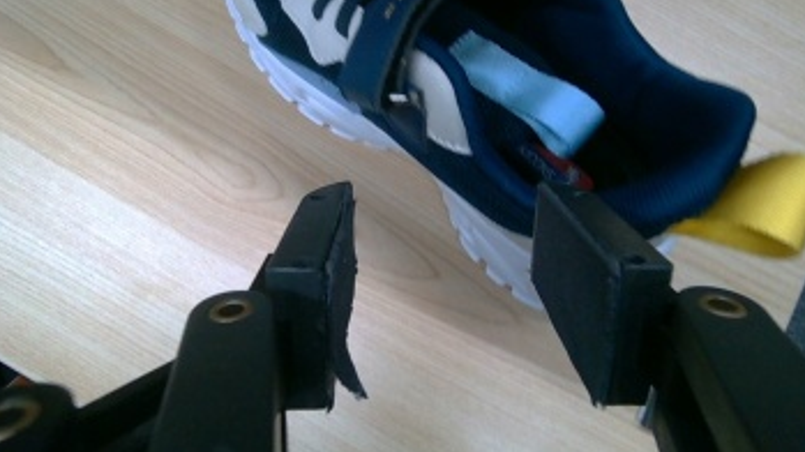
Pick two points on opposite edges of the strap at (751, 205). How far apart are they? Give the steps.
Real span ≈ 2.2 cm
Edge pixels: (741, 247), (764, 160)
Apparent span = sqrt((764 - 741)^2 + (247 - 160)^2) = 90 px
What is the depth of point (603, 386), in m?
0.077
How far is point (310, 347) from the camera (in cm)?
7.5
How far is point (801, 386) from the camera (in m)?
0.054
